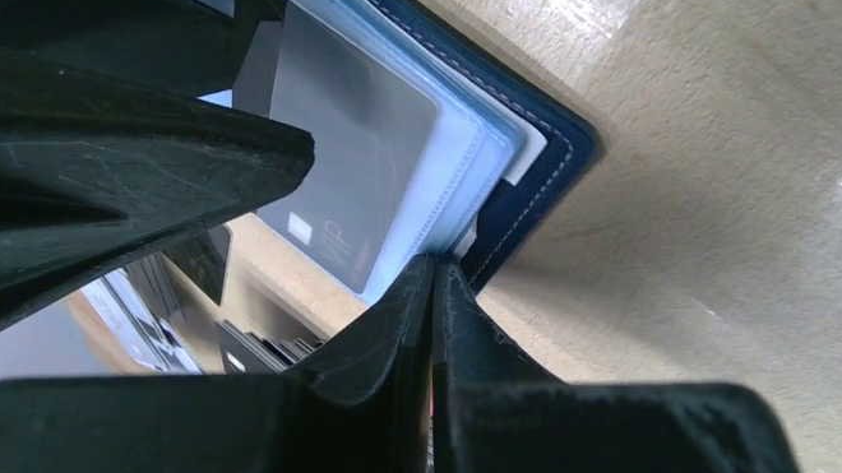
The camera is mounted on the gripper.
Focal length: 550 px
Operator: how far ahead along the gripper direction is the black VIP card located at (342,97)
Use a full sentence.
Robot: In the gripper's forward direction, the gap from the tips to the black VIP card located at (342,97) measures 0.017 metres.
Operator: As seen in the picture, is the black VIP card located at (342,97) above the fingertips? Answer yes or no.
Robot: Yes.
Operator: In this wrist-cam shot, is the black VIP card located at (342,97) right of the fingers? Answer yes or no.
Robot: no
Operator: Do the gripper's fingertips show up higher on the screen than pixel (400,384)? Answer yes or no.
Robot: Yes.
